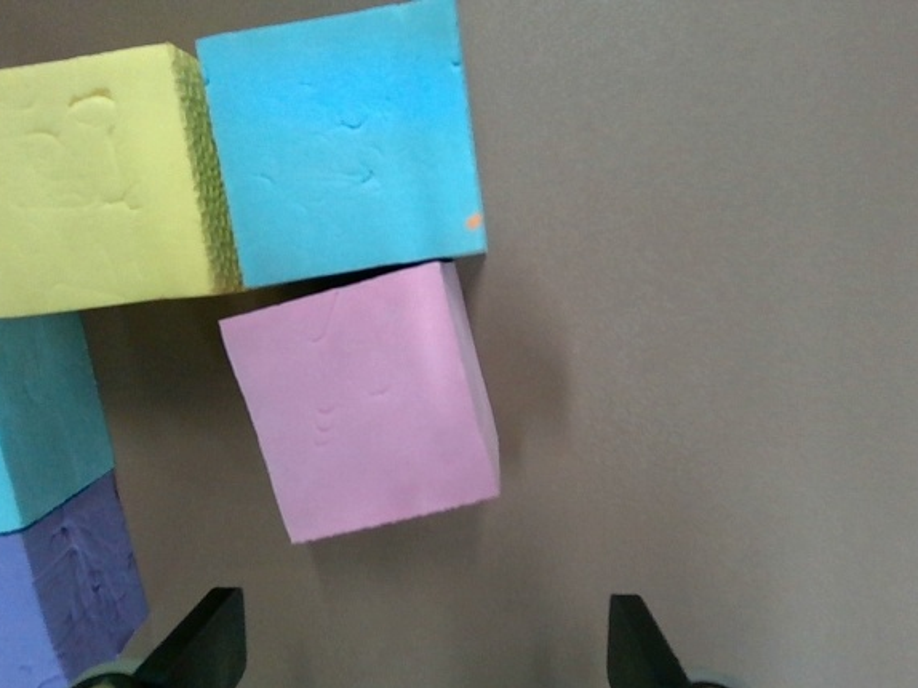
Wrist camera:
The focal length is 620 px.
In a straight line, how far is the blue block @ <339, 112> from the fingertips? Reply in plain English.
Close to 13.0 centimeters.
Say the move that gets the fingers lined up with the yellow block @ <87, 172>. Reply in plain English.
Correction is 8.3 centimeters left and 11.6 centimeters up.
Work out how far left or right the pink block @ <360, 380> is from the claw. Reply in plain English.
Probably 1.7 centimeters left.
